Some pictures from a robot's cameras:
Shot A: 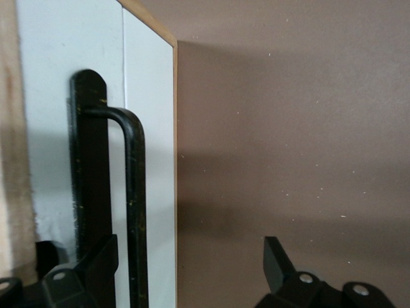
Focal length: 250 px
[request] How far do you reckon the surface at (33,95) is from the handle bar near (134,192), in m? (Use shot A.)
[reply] approx. 0.068 metres
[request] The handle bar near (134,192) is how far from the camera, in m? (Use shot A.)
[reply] approx. 0.140 metres
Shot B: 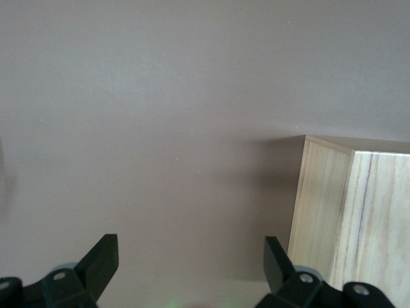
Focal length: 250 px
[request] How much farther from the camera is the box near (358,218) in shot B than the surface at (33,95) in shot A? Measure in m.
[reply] 0.306 metres
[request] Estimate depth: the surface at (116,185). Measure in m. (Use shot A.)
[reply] approx. 0.174 metres
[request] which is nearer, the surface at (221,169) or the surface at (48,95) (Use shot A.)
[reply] the surface at (48,95)
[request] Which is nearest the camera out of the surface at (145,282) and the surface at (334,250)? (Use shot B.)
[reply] the surface at (334,250)
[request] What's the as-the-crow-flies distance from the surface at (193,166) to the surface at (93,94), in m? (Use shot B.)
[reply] approx. 0.300 metres
